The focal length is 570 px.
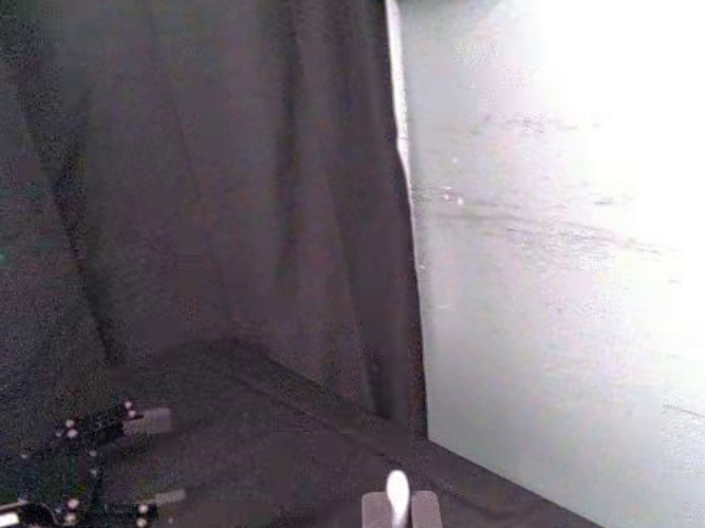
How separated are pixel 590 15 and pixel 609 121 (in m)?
0.12

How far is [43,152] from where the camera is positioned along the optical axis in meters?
0.72

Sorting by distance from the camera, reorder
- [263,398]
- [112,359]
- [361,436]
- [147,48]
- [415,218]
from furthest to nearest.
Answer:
1. [415,218]
2. [112,359]
3. [147,48]
4. [263,398]
5. [361,436]

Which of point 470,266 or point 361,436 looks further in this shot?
point 470,266

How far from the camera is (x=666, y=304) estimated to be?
644 millimetres

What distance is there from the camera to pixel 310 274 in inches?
36.07

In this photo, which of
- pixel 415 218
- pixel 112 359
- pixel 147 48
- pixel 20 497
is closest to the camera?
pixel 20 497

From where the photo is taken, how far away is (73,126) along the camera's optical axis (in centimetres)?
73.7

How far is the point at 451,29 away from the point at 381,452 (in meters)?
0.56

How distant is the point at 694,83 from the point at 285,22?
52.6 centimetres

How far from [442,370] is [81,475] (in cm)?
67.7

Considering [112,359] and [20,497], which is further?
[112,359]

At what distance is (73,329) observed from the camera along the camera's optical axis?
2.588 ft

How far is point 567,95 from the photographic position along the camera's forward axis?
2.214 feet

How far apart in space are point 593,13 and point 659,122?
14.2 cm

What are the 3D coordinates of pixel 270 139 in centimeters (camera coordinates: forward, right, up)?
(84.8, -12.0, 18.2)

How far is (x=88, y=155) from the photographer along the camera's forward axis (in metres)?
0.75

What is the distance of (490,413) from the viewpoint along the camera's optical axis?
896 millimetres

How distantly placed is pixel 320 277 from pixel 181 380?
0.28 meters

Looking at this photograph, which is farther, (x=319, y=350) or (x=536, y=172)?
(x=319, y=350)

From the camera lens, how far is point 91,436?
404mm

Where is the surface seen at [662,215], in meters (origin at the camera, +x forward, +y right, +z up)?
(0.624, 0.345, 0.053)

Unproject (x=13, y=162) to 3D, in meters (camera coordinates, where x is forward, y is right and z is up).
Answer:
(0.705, -0.416, 0.124)
